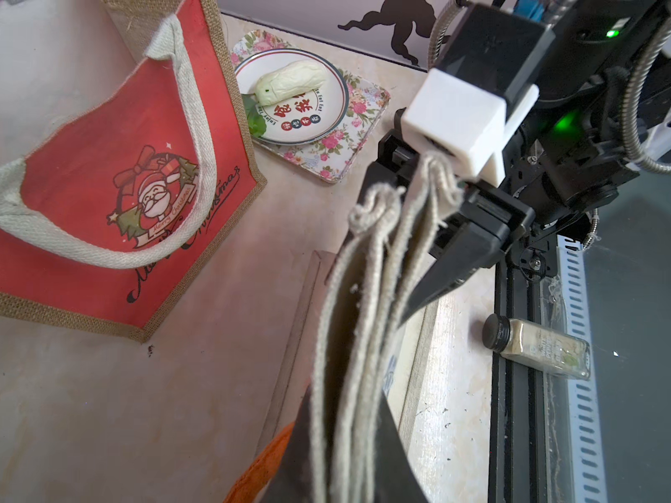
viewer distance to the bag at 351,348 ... 7.3 centimetres
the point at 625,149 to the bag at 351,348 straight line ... 27.0 centimetres
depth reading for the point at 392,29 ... 56.8 centimetres
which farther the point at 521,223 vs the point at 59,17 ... the point at 59,17
